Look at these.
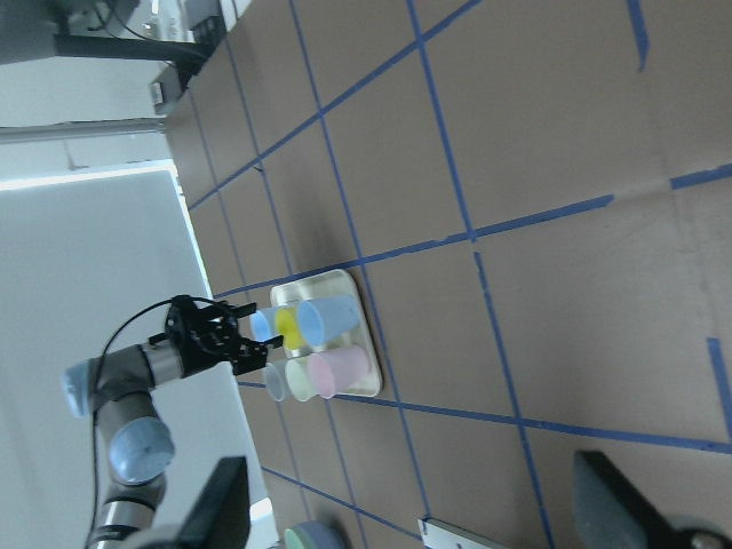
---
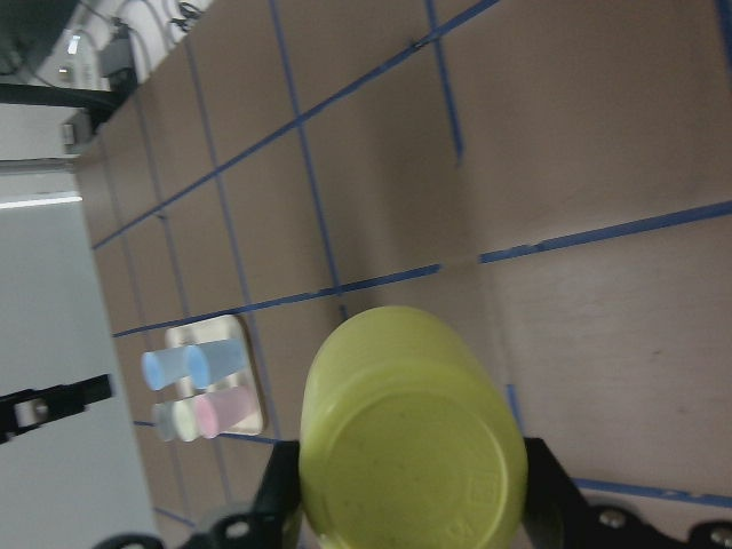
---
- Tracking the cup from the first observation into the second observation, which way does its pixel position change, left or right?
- Left.
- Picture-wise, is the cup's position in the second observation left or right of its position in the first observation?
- Left.
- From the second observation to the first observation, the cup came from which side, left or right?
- Left.
